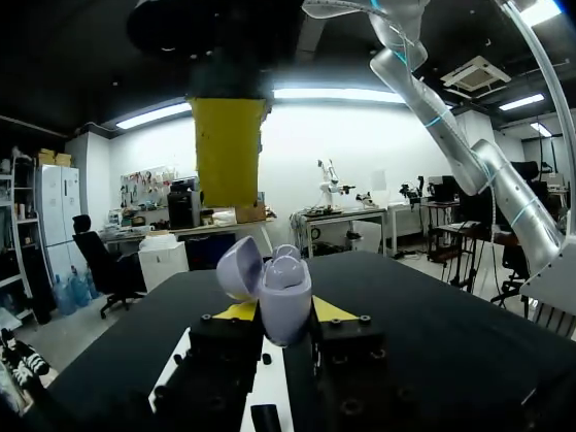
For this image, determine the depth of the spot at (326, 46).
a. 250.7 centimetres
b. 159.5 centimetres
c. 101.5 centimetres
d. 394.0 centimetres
a. 250.7 centimetres
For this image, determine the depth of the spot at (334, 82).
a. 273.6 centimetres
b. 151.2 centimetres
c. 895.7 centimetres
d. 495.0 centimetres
a. 273.6 centimetres
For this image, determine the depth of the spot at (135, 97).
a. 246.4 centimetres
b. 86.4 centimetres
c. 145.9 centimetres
a. 246.4 centimetres
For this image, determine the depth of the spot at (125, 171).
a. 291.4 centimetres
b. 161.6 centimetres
a. 291.4 centimetres
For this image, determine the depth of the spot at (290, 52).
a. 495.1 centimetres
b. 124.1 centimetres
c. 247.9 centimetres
c. 247.9 centimetres
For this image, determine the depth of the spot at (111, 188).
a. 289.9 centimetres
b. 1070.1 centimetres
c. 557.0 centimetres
a. 289.9 centimetres
